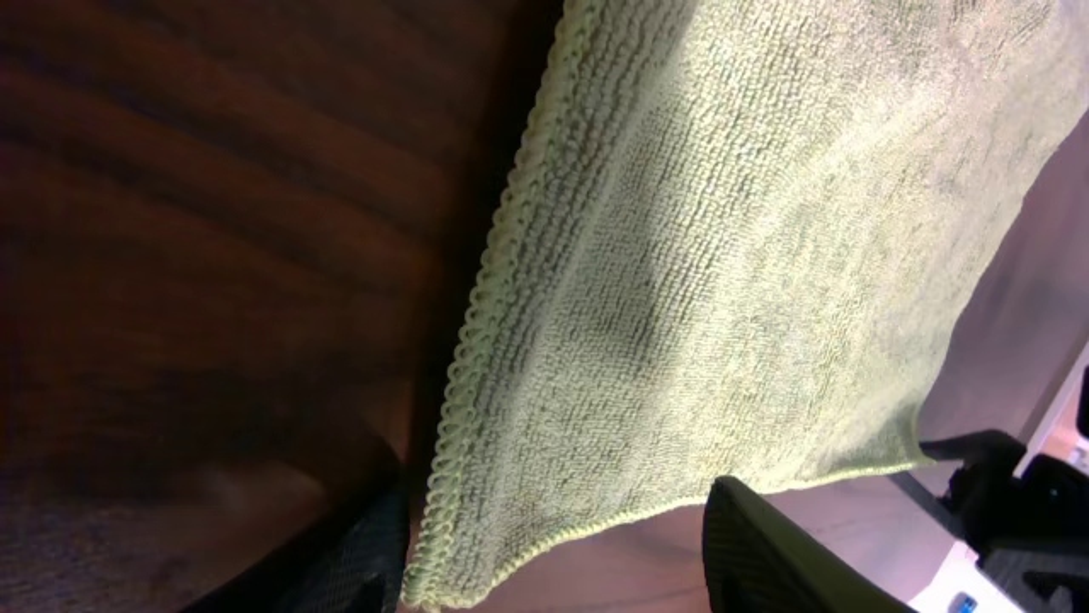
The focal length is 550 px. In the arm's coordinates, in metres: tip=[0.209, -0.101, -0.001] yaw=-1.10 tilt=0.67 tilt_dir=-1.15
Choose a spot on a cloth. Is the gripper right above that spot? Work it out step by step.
Cloth: pixel (785, 152)
Going straight down, the gripper lands at: (511, 472)
Gap right in the picture ≈ 0.075 m
Gap up in the picture ≈ 0.048 m
Picture right, in the arm's axes = (cos(yaw), sin(yaw)) = (cos(-1.10), sin(-1.10)) = (0.454, -0.891)
Picture up, in the arm's axes = (-sin(yaw), cos(yaw)) = (0.891, 0.454)
Move = gap right * picture right + gap up * picture up = 0.075 * (0.454, -0.891) + 0.048 * (0.891, 0.454) = (0.077, -0.045) m
New position = tip + move = (0.209, -0.101) + (0.077, -0.045) = (0.286, -0.146) m
Length of the move = sqrt(0.077^2 + (-0.045)^2) = 0.089 m
Lined up (within 0.02 m)? 0.089 >= 0.02, so no
